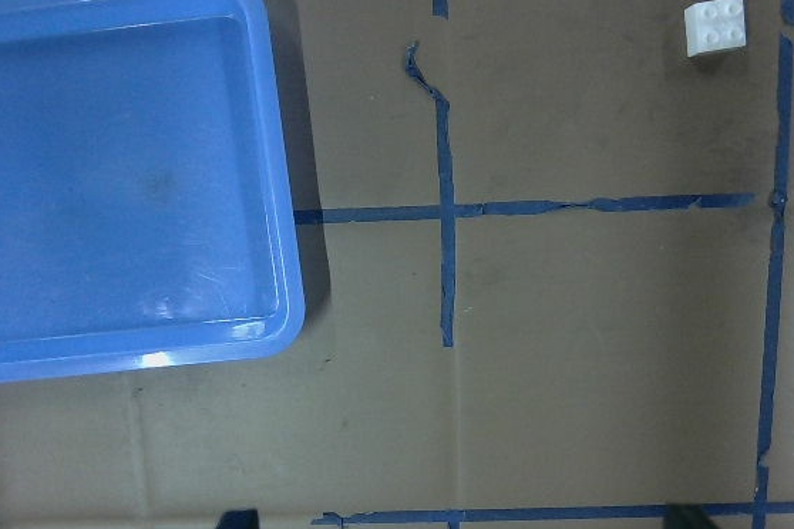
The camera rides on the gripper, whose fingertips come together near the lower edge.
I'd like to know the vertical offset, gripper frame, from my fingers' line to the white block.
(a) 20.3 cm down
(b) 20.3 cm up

b

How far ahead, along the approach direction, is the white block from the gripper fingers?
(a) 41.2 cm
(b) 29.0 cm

b

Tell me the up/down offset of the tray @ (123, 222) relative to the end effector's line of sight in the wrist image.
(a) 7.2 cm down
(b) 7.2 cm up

b

